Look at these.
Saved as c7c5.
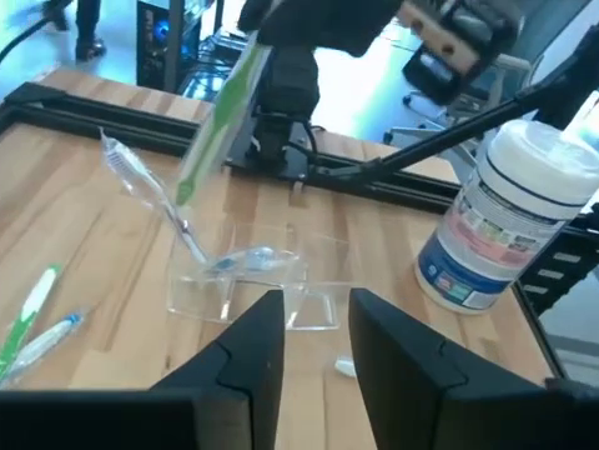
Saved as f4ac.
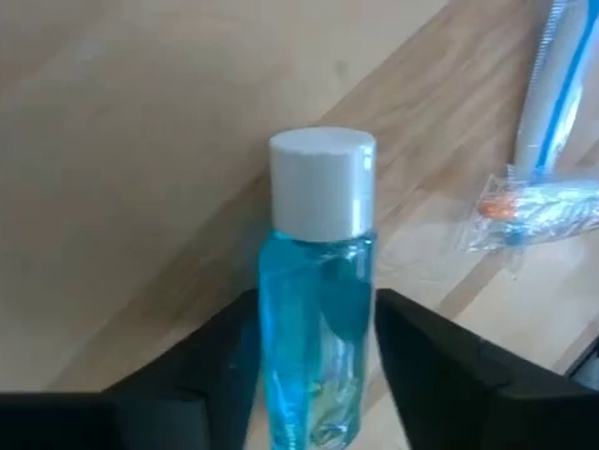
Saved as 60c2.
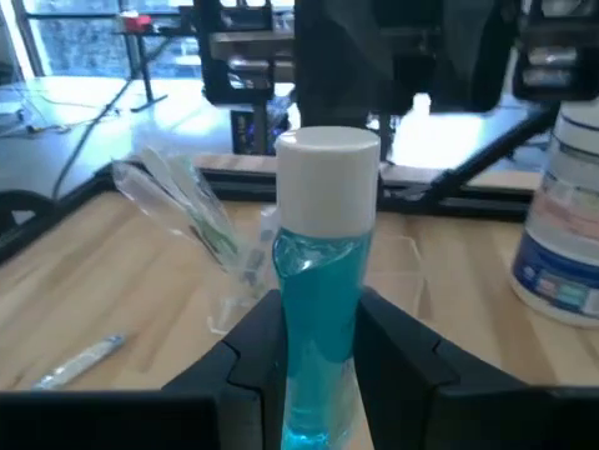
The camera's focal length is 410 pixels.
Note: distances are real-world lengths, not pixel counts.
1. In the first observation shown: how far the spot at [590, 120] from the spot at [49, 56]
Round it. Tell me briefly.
Best guess: 178 inches.
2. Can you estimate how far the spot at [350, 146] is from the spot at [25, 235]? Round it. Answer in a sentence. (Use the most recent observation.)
They're about 22 inches apart.
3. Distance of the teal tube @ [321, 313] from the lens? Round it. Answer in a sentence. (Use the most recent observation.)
I'd say 4 inches.
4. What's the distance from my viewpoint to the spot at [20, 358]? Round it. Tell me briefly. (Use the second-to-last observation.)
Looks like 3 inches.
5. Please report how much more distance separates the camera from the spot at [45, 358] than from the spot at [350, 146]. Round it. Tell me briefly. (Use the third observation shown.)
Just about 10 inches.
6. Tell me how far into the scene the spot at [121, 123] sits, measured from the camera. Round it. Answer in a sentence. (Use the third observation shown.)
I'd say 151 inches.
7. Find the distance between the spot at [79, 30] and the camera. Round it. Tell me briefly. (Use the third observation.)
About 176 inches from the camera.
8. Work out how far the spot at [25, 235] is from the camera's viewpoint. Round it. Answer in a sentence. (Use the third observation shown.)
The camera is 19 inches from the spot at [25, 235].
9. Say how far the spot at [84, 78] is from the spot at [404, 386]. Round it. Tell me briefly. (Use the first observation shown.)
Approximately 30 inches.
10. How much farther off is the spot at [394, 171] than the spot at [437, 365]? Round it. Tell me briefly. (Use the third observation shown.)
by 24 inches
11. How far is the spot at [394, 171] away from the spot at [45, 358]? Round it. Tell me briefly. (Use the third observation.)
About 22 inches apart.
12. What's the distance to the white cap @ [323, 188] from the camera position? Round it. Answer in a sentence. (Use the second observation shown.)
That's 3 inches.
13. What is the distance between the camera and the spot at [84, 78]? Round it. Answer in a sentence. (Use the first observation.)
The depth is 27 inches.
